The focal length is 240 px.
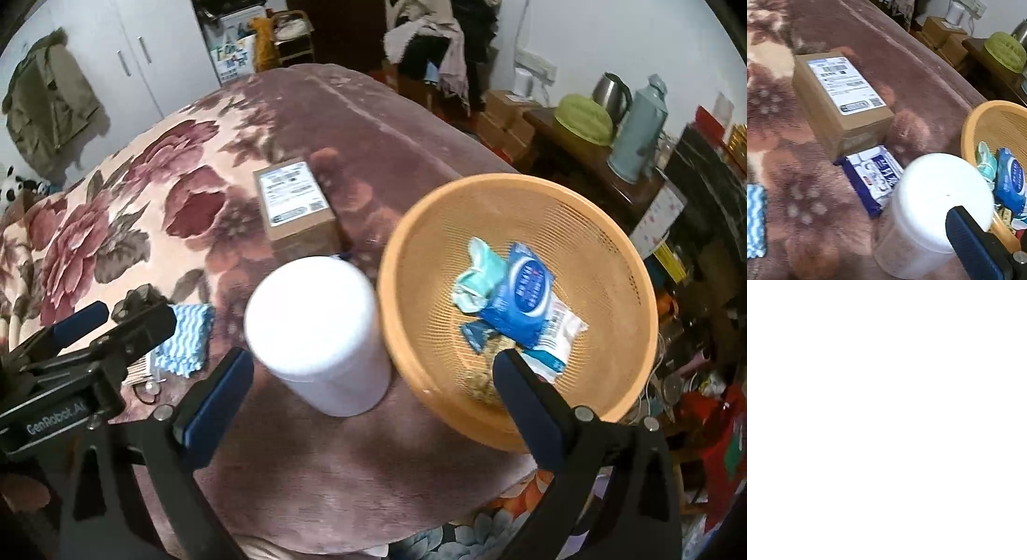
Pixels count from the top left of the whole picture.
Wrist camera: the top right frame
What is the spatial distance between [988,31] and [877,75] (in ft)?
4.29

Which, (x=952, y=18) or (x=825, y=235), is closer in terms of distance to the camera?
(x=825, y=235)

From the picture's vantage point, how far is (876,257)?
27.3 centimetres

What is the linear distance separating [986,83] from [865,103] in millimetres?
1228

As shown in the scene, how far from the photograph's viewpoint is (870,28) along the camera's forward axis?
1.922 feet

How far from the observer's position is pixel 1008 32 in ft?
4.25

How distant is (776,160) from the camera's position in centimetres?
31.3

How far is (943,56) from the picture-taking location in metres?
1.48

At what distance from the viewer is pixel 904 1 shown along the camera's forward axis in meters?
1.37

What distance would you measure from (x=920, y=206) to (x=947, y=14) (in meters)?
1.65

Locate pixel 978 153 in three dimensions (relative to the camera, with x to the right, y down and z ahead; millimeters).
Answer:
(160, 22, 400)

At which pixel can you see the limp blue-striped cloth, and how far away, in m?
[753, 207], 0.246 m

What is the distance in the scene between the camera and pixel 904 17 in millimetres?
1472

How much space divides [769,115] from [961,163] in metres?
0.30

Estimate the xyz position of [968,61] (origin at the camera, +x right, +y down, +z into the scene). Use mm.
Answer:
(431, -397, 1154)

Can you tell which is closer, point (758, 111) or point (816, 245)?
point (816, 245)

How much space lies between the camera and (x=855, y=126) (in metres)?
0.31

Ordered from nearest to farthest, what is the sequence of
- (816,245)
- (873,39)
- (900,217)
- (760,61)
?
(900,217)
(816,245)
(760,61)
(873,39)
